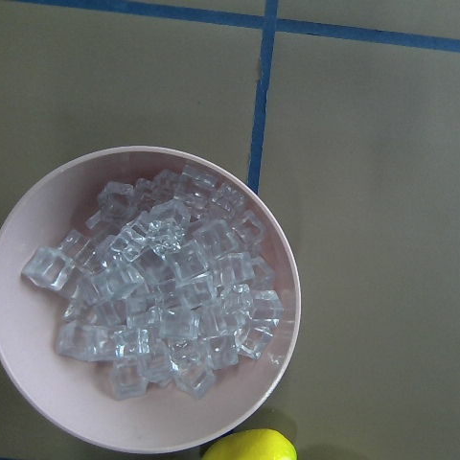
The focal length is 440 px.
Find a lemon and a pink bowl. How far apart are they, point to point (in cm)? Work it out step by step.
Lemon: pixel (264, 443), depth ≈ 36.2 cm
Pink bowl: pixel (164, 421), depth ≈ 32.1 cm
Offset across the image ≈ 8.0 cm
Depth offset = 36.2 − 32.1 = 4.1 cm
Total distance = √(offset across the image² + depth offset²) = √(8.0² + 4.1²) = 9.0 cm
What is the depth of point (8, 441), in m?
0.388
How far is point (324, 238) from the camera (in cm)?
37.9
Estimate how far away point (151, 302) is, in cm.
32.5
